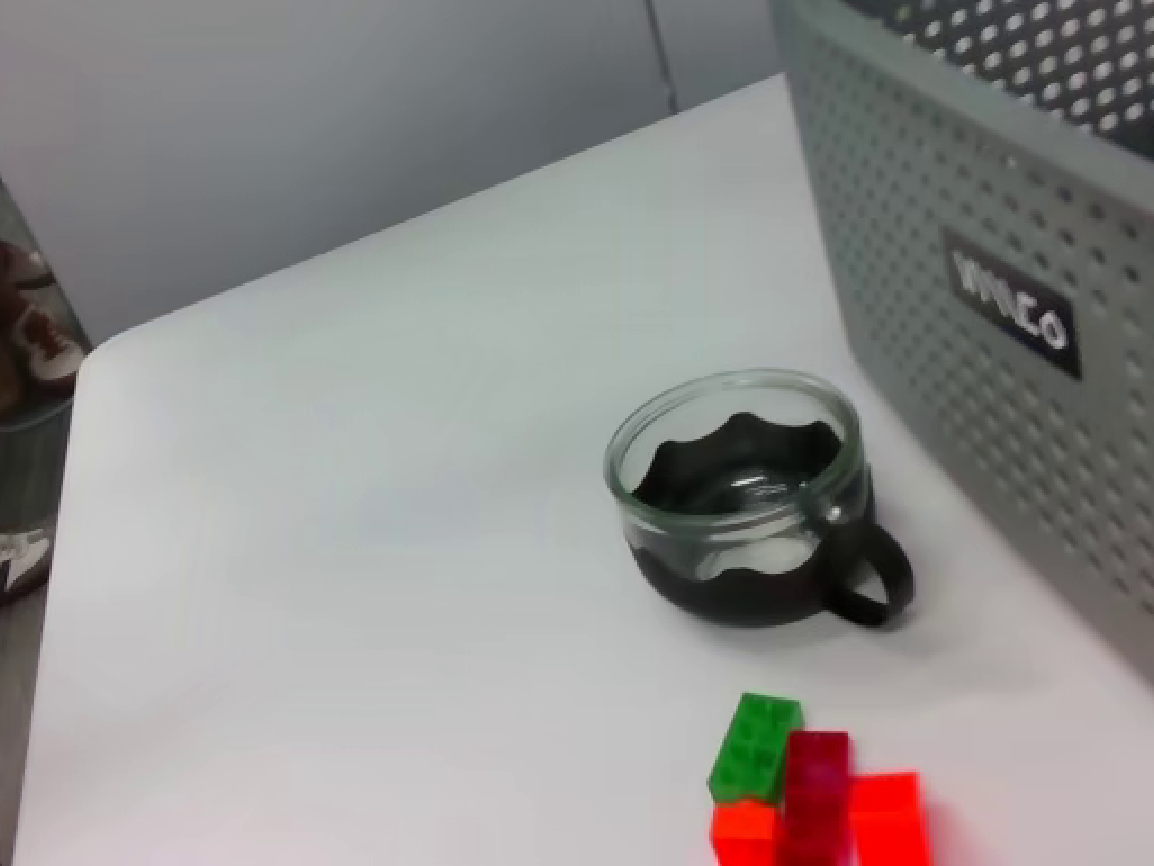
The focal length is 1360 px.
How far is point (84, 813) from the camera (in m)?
0.436
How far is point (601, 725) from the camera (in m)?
0.398
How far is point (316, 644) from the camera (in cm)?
46.9
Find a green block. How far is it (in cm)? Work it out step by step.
Pixel: (752, 754)
Endpoints: (726, 741), (781, 760)
Apparent size = sqrt((781 - 726)**2 + (760 - 741)**2) = 58 px
Actual size ~ 1.5 cm
Depth = focal length * actual size / apparent size = 1360 * 1.5 / 58 = 35.2 cm
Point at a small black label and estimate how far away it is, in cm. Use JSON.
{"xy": [1026, 309], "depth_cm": 31.5}
